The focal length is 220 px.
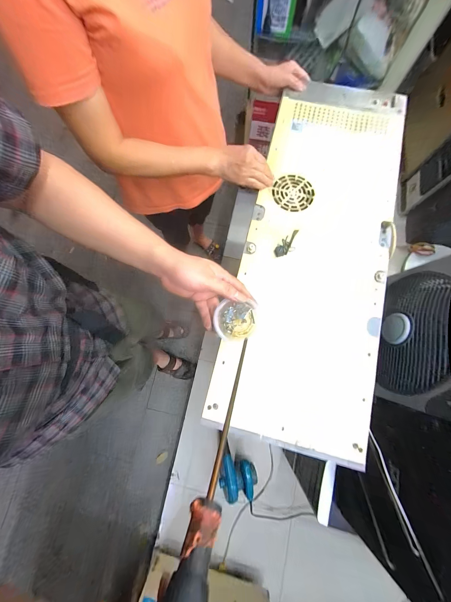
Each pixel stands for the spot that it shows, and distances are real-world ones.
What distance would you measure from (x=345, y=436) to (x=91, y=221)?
0.556m

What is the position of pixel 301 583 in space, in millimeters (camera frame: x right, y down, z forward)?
(401, 1486, 1145)

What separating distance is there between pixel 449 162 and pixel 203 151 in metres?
1.383

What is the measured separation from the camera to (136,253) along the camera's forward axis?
1.078ft

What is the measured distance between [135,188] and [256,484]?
125.8cm

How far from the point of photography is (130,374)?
2.139 feet

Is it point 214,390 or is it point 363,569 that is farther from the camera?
point 363,569

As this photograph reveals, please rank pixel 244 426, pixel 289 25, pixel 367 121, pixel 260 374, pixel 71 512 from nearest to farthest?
pixel 244 426 → pixel 260 374 → pixel 367 121 → pixel 289 25 → pixel 71 512

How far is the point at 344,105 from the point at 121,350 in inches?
35.86

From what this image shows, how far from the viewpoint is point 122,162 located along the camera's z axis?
43.7 centimetres

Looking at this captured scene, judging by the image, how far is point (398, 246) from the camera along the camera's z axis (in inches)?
49.73

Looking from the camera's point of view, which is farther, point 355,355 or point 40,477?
point 40,477

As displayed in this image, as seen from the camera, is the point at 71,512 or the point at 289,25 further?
the point at 71,512

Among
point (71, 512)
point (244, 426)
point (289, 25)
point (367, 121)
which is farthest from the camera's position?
point (71, 512)

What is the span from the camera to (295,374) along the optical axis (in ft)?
1.434

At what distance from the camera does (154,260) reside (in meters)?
0.328

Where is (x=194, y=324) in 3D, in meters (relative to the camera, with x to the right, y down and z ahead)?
(-0.184, 0.142, 1.294)

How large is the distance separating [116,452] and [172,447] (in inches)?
12.98

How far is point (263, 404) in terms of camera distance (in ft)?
1.382

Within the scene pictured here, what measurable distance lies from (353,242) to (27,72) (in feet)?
1.999

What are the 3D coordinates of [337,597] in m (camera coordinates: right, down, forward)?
(0.555, 1.464, 1.074)

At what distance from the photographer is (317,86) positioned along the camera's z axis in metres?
0.565

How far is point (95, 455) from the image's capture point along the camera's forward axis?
1.223 meters
